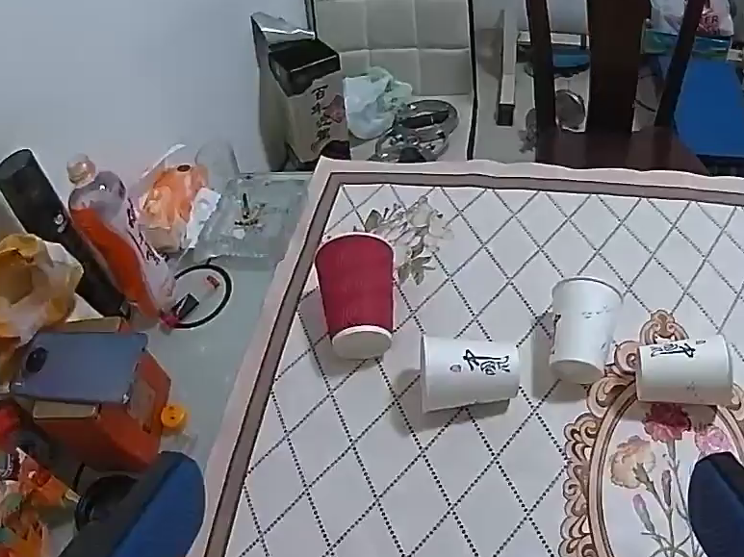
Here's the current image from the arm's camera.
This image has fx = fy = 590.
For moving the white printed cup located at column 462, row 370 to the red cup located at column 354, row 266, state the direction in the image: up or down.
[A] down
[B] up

[B] up

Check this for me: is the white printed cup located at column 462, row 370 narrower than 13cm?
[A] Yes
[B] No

[A] Yes

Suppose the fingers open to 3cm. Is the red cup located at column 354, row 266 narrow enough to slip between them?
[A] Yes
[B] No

[B] No

